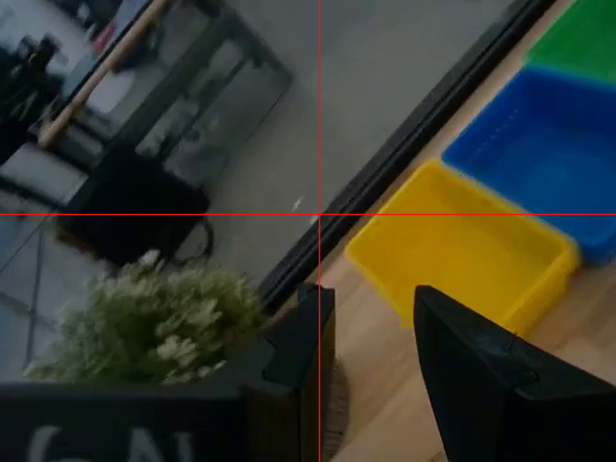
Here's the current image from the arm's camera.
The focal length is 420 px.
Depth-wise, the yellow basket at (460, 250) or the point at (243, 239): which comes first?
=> yellow basket at (460, 250)
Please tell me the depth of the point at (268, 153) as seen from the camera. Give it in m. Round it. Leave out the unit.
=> 2.8
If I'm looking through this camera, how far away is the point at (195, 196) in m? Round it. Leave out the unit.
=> 2.7
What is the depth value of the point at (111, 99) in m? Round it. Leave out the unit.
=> 3.0
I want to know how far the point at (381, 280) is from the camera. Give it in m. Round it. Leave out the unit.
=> 0.4
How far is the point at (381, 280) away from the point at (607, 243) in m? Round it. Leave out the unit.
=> 0.2
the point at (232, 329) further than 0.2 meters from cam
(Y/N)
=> Y.
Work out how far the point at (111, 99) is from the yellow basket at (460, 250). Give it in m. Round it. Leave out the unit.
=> 3.1
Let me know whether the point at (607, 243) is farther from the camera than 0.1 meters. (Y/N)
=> Y.
